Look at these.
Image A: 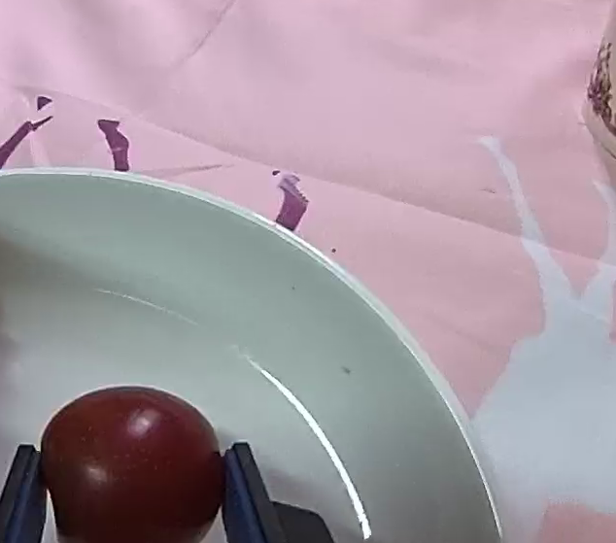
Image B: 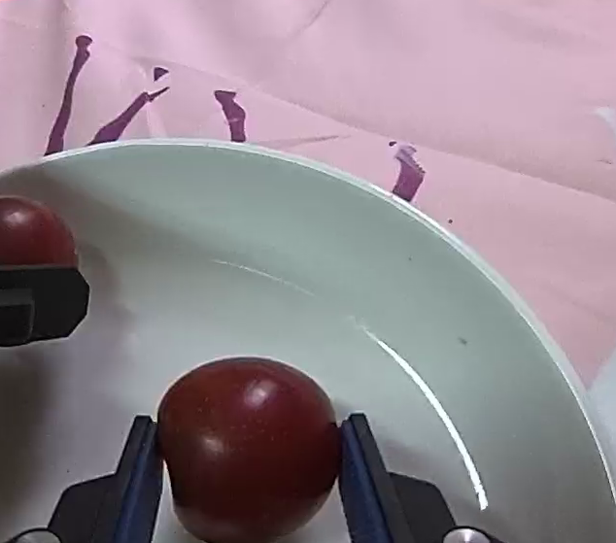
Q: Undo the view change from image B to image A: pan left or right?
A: left
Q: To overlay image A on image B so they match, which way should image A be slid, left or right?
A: right
